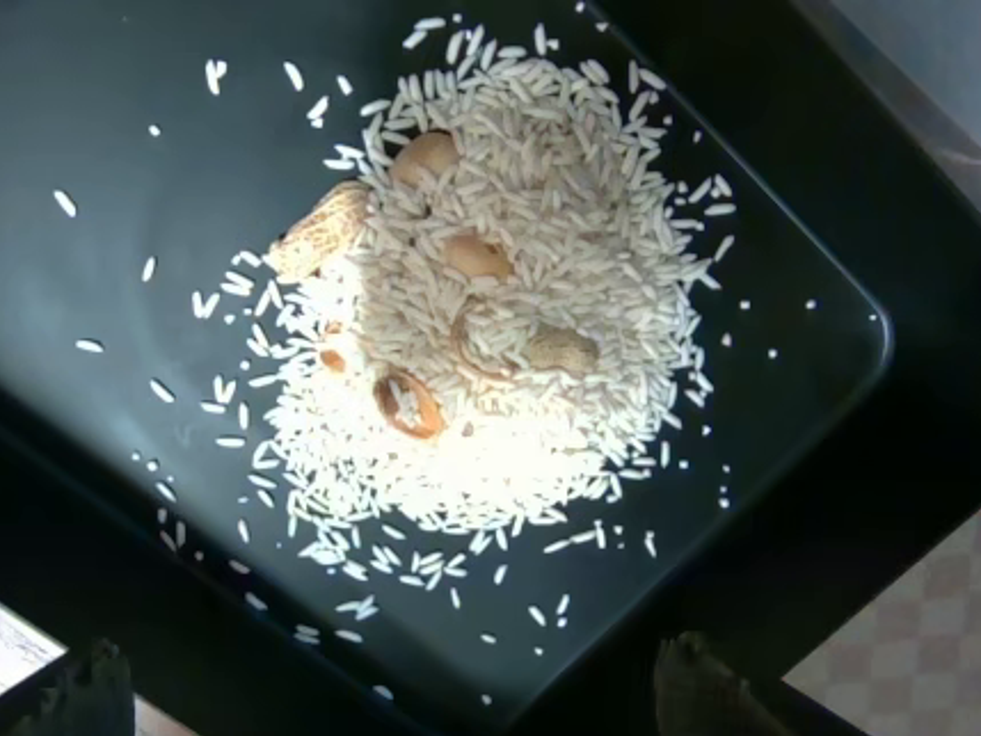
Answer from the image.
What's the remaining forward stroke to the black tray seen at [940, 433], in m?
around 0.079 m
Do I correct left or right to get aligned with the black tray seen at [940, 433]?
right
